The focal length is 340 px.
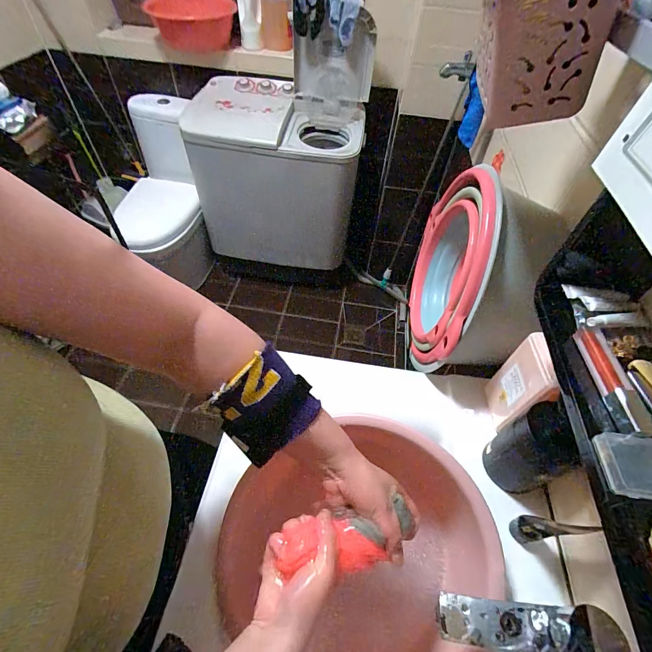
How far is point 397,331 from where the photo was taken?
1.838 meters

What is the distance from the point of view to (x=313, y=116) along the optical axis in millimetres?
1616

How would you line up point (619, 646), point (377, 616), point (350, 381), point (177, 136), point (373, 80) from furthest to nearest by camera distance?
point (177, 136)
point (373, 80)
point (350, 381)
point (377, 616)
point (619, 646)

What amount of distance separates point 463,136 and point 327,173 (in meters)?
0.615

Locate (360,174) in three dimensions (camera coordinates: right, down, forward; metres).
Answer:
(0.153, -0.661, 1.486)

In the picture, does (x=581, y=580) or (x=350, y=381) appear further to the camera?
(x=350, y=381)

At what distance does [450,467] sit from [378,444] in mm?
175

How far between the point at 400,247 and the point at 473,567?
1572 millimetres

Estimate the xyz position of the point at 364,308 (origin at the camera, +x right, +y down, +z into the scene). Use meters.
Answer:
(0.227, -0.107, 2.035)

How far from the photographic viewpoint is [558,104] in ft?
1.189

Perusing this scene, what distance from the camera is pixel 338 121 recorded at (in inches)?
62.07

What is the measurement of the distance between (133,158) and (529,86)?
2176 millimetres

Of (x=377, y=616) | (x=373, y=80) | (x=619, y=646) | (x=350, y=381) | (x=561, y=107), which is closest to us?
(x=619, y=646)

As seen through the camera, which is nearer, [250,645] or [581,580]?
[250,645]

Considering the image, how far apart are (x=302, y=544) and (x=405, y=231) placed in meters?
1.662

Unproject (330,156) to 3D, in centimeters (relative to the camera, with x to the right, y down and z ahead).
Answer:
(1.8, -69.5, 139.6)

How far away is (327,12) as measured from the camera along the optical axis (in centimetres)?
134.3

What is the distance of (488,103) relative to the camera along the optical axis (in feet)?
1.379

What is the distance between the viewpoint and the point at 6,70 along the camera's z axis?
1.804 meters

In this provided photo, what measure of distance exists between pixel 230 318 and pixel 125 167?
2.153 meters

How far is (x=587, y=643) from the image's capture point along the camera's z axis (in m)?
0.296

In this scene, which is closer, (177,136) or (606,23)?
(606,23)

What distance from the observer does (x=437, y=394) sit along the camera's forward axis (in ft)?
2.055
